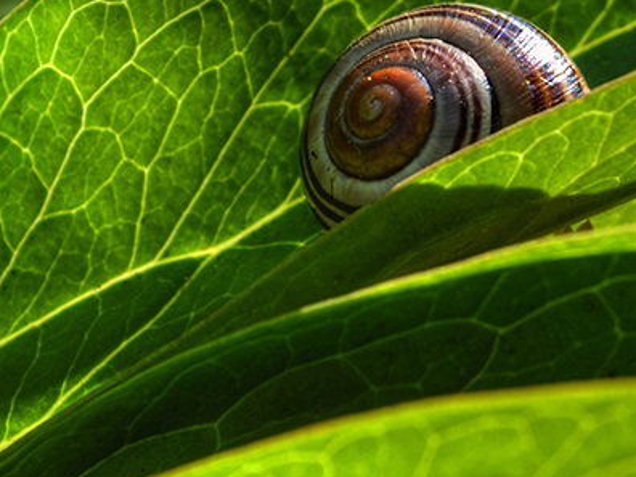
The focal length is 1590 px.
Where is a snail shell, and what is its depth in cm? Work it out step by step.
Position in the image: (423, 98)
Edge pixels: (301, 163), (545, 34)
Span in pixels = sqrt((545 - 301)**2 + (163 - 34)**2) = 276 px
Actual span ~ 2.0 cm
Distance from the camera = focal length * actual span / span in pixels = 1590 * 2.0 / 276 = 11.5 cm
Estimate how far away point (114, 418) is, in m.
0.098
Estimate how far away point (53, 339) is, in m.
0.105
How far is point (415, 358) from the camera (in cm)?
9.4
